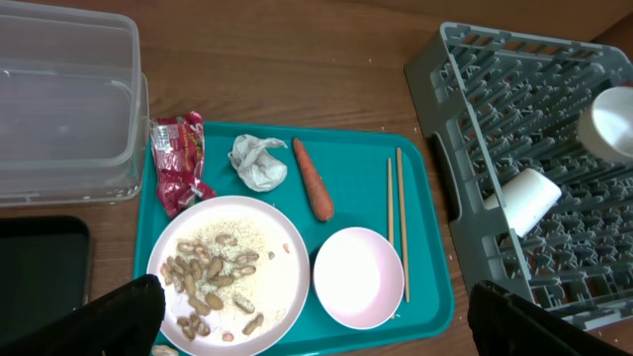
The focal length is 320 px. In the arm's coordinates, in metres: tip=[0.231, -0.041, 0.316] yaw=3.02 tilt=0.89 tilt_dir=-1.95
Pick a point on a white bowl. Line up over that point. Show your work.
White bowl: at (359, 275)
Going straight down, the gripper lands at: (233, 306)
Offset right in the image ≈ 0.160 m
Offset up in the image ≈ 0.042 m
Image right, in the arm's axes = (cos(yaw), sin(yaw)) = (cos(3.02), sin(3.02)) = (-0.993, 0.121)
Image up, in the arm's axes = (-sin(yaw), cos(yaw)) = (-0.121, -0.993)
Move = offset right * image right + offset up * image up = 0.160 * (-0.993, 0.121) + 0.042 * (-0.121, -0.993) = (-0.164, -0.022) m
New position = tip + move = (0.231, -0.041) + (-0.164, -0.022) = (0.067, -0.063) m
Distance to move = sqrt((-0.164)^2 + (-0.022)^2) = 0.165 m
Lined up already (within 0.02 m)? 0.165 >= 0.02, so no
